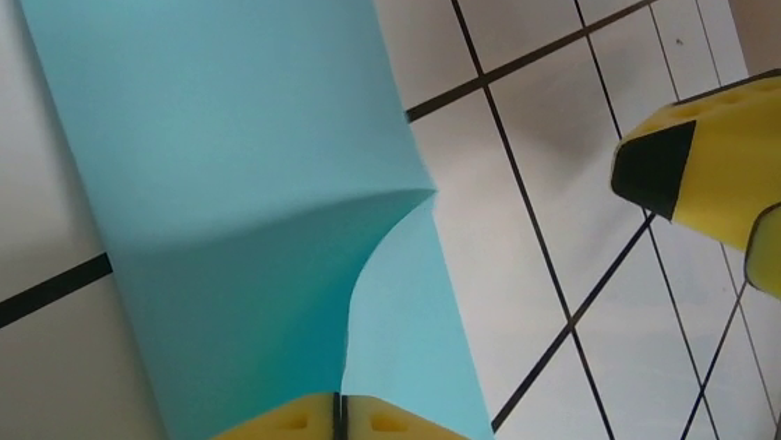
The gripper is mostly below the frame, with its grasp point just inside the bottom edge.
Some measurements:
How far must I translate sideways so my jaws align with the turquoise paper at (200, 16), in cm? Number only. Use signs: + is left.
3.2
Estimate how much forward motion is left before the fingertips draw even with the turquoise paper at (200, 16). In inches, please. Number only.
2.6
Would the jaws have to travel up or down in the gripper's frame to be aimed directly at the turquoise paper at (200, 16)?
up
